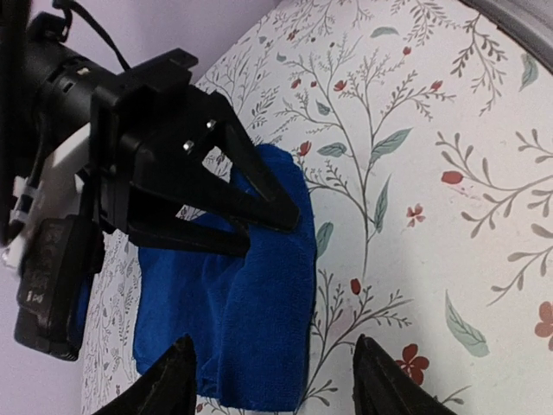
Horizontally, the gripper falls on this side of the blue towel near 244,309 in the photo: right
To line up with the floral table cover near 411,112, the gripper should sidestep right.
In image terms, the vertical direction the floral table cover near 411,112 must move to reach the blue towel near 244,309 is down.
